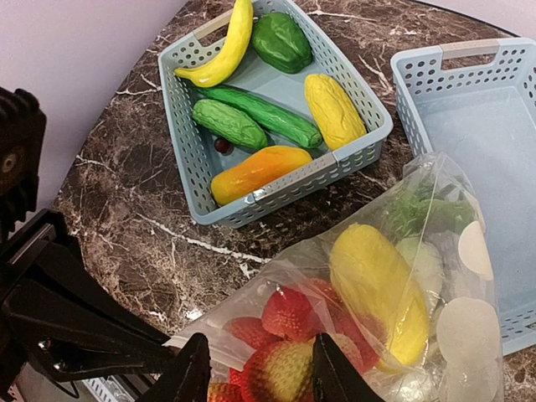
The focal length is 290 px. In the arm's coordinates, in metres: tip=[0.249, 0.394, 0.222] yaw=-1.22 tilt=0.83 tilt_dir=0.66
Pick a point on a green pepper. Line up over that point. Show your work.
Green pepper: at (280, 42)
Going straight down, the gripper lands at: (325, 312)
Error right in the image: about -0.022 m
Error up in the image: about 0.327 m
Image right, in the arm's axes = (cos(yaw), sin(yaw)) = (cos(-1.22), sin(-1.22)) = (0.344, -0.939)
Image up, in the arm's axes = (-sin(yaw), cos(yaw)) = (0.939, 0.344)
Move = error right * image right + error up * image up = -0.022 * (0.344, -0.939) + 0.327 * (0.939, 0.344) = (0.299, 0.133) m
Goal = tip + move = (0.249, 0.394) + (0.299, 0.133) = (0.548, 0.527) m
Length of the move = sqrt(0.299^2 + 0.133^2) = 0.327 m
Already lined up (within 0.02 m)? 0.327 >= 0.02, so no
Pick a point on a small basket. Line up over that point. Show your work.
Small basket: at (199, 162)
Going straight down, the gripper lands at: (325, 312)
Error right in the image: about -0.135 m
Error up in the image: about 0.175 m
Image right, in the arm's axes = (cos(yaw), sin(yaw)) = (cos(-1.22), sin(-1.22)) = (0.344, -0.939)
Image up, in the arm's axes = (-sin(yaw), cos(yaw)) = (0.939, 0.344)
Move = error right * image right + error up * image up = -0.135 * (0.344, -0.939) + 0.175 * (0.939, 0.344) = (0.118, 0.187) m
Goal = tip + move = (0.249, 0.394) + (0.118, 0.187) = (0.367, 0.581) m
Length of the move = sqrt(0.118^2 + 0.187^2) = 0.221 m
Already lined up (within 0.02 m)? 0.221 >= 0.02, so no
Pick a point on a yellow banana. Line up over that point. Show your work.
Yellow banana: at (213, 73)
Going straight down, the gripper lands at: (325, 312)
Error right in the image: about -0.124 m
Error up in the image: about 0.311 m
Image right, in the arm's axes = (cos(yaw), sin(yaw)) = (cos(-1.22), sin(-1.22)) = (0.344, -0.939)
Image up, in the arm's axes = (-sin(yaw), cos(yaw)) = (0.939, 0.344)
Move = error right * image right + error up * image up = -0.124 * (0.344, -0.939) + 0.311 * (0.939, 0.344) = (0.249, 0.223) m
Goal = tip + move = (0.249, 0.394) + (0.249, 0.223) = (0.498, 0.617) m
Length of the move = sqrt(0.249^2 + 0.223^2) = 0.334 m
Already lined up (within 0.02 m)? 0.334 >= 0.02, so no
